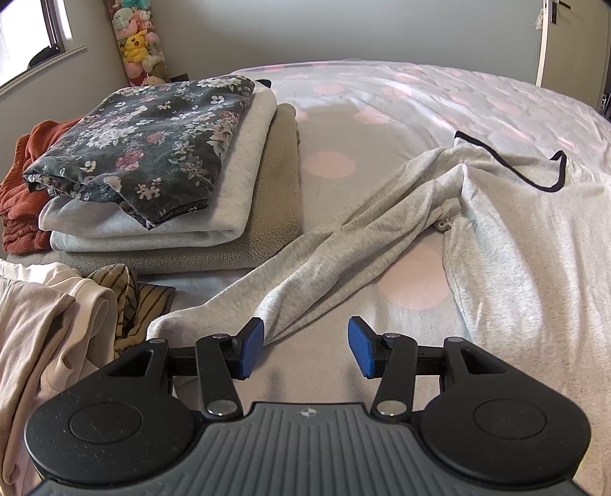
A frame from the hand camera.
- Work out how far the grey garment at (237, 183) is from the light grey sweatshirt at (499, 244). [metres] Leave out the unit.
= 0.230
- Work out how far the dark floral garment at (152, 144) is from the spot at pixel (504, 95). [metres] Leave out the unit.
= 0.815
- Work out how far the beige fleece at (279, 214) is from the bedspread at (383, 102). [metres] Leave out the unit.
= 0.392
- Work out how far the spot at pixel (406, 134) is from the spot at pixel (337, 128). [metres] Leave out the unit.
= 0.105
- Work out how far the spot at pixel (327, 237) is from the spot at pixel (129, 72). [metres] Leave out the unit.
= 1.804
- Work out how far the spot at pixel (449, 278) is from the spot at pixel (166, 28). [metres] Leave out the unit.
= 1.980
